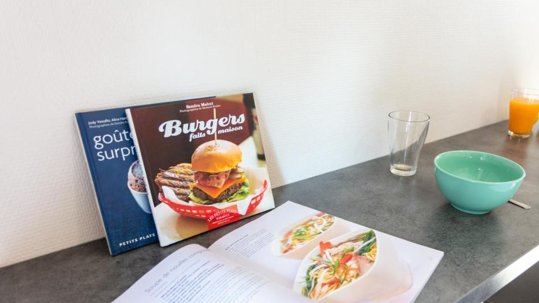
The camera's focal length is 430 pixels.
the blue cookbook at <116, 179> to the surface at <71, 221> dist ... 10.2 centimeters
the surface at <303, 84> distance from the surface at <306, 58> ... 4.7 centimeters
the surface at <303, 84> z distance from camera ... 81.0 centimeters
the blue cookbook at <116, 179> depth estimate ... 62.3 centimeters
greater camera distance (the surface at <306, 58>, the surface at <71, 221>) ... the surface at <306, 58>
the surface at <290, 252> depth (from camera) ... 65.2 centimeters
